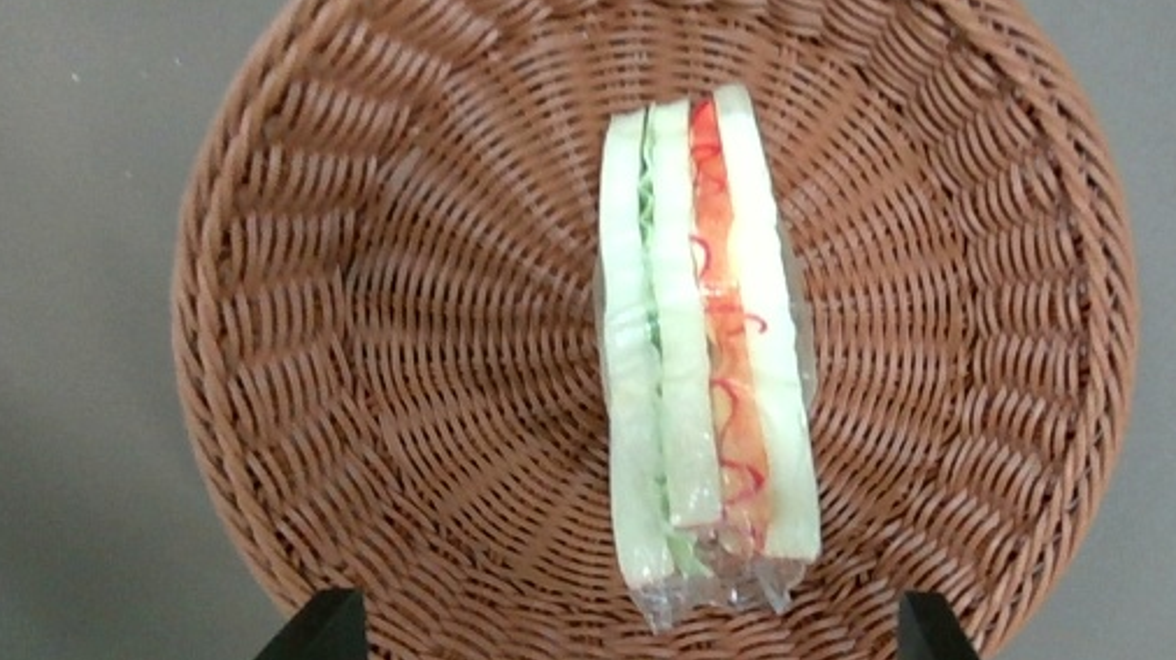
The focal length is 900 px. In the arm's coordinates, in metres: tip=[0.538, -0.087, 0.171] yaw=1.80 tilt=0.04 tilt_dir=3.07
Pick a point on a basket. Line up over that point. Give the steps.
Basket: at (373, 166)
Spot straight below the gripper: (649, 523)
Offset right in the picture ~ -0.096 m
Offset up in the picture ~ 0.086 m
Picture right, in the arm's axes = (cos(yaw), sin(yaw)) = (cos(1.80), sin(1.80)) = (-0.227, 0.974)
Picture up, in the arm's axes = (-sin(yaw), cos(yaw)) = (-0.974, -0.227)
Move = offset right * picture right + offset up * picture up = -0.096 * (-0.227, 0.974) + 0.086 * (-0.974, -0.227) = (-0.062, -0.113) m
Target = tip + move = (0.538, -0.087) + (-0.062, -0.113) = (0.476, -0.200) m
Distance to move = sqrt((-0.062)**2 + (-0.113)**2) = 0.129 m
Lined up before moving (within 0.02 m)? 0.129 >= 0.02, so no
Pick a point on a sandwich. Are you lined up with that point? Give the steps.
Sandwich: at (705, 354)
Spot straight below the gripper: (649, 523)
Offset right in the picture ~ 0.013 m
Offset up in the picture ~ 0.035 m
Picture right, in the arm's axes = (cos(yaw), sin(yaw)) = (cos(1.80), sin(1.80)) = (-0.227, 0.974)
Picture up, in the arm's axes = (-sin(yaw), cos(yaw)) = (-0.974, -0.227)
Move = offset right * picture right + offset up * picture up = 0.013 * (-0.227, 0.974) + 0.035 * (-0.974, -0.227) = (-0.037, 0.005) m
Target = tip + move = (0.538, -0.087) + (-0.037, 0.005) = (0.501, -0.082) m
Distance to move = sqrt((-0.037)**2 + 0.005**2) = 0.037 m
Lined up (within 0.02 m)? 0.037 >= 0.02, so no
